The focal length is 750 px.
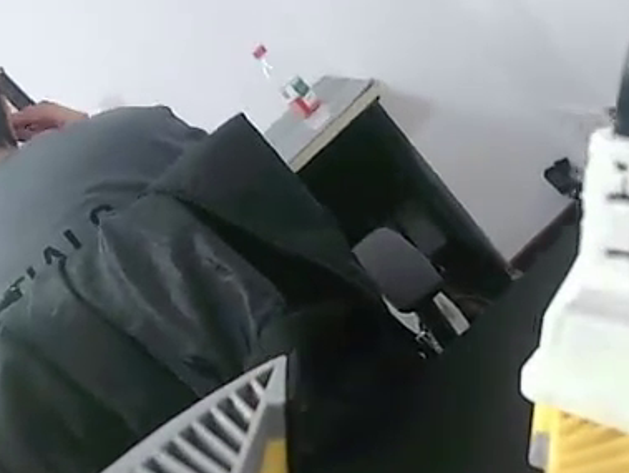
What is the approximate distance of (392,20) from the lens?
1753mm

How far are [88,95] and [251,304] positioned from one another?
1366 mm

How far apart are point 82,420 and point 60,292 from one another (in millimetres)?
91

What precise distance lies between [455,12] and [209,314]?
55.80 inches

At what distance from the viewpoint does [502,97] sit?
5.935 ft

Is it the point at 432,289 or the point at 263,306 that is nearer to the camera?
the point at 263,306

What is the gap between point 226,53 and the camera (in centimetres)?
176.9

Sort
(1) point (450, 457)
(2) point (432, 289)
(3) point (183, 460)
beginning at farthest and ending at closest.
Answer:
(2) point (432, 289) → (1) point (450, 457) → (3) point (183, 460)

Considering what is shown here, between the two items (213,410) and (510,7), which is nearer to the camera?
(213,410)

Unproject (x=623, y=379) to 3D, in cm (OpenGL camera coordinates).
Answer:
(4.6, -2.1, -11.1)

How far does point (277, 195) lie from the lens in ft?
1.859

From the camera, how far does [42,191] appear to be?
597mm

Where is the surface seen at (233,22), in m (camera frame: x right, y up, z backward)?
(-0.186, 0.492, -1.749)

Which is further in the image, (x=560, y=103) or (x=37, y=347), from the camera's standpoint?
(x=560, y=103)

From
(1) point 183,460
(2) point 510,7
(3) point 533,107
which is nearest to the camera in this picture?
(1) point 183,460

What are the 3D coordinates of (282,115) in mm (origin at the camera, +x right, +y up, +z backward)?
(-75, 289, -1800)

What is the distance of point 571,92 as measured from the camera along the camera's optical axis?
1688mm

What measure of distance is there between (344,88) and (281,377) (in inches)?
57.74

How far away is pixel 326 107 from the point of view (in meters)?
1.517

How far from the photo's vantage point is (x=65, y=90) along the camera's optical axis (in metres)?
1.752

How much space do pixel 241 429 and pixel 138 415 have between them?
453 millimetres

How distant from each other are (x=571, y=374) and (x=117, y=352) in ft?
1.513

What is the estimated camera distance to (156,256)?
0.531 metres
